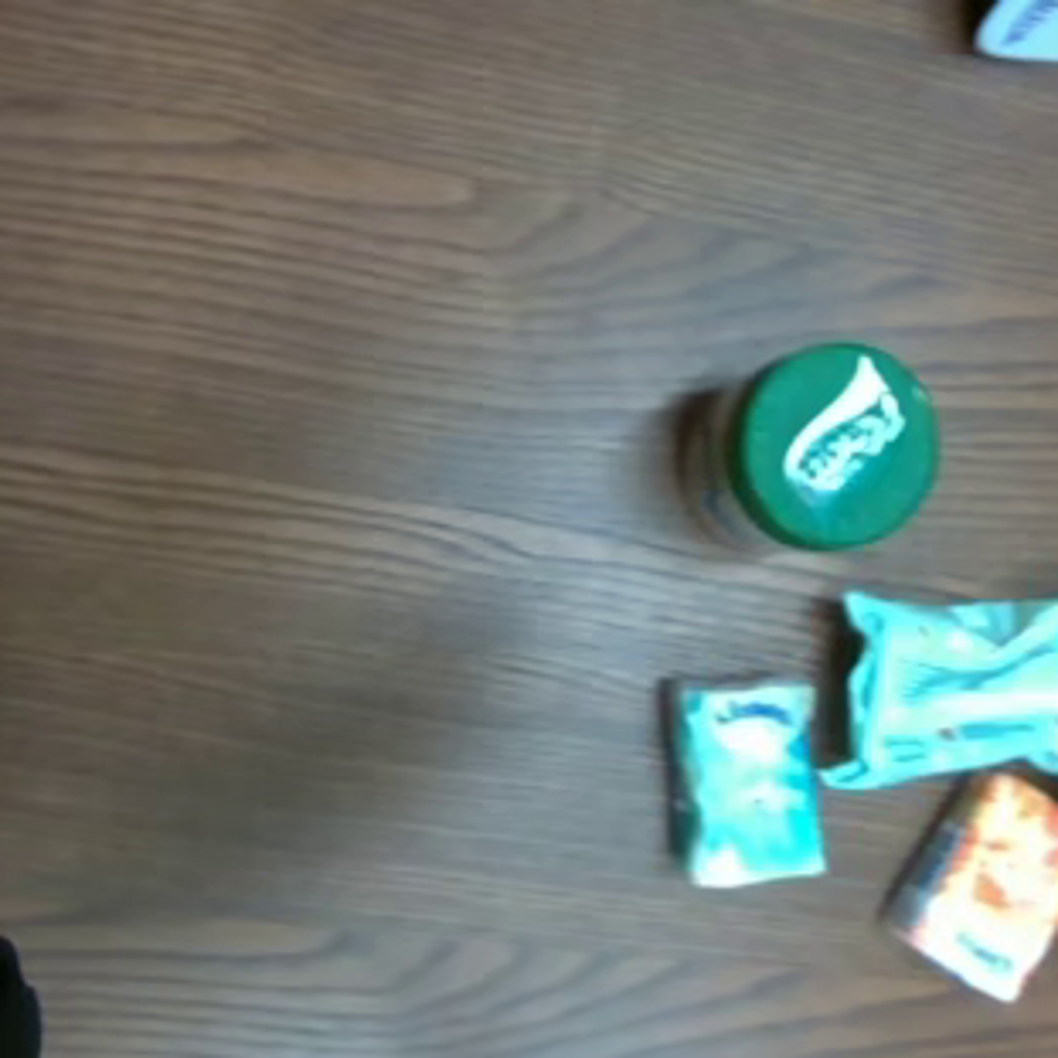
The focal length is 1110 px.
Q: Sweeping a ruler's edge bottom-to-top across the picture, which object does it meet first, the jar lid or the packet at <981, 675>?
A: the packet
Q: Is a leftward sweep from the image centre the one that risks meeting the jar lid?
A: no
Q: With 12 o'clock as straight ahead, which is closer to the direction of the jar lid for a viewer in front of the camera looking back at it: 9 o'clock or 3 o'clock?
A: 9 o'clock
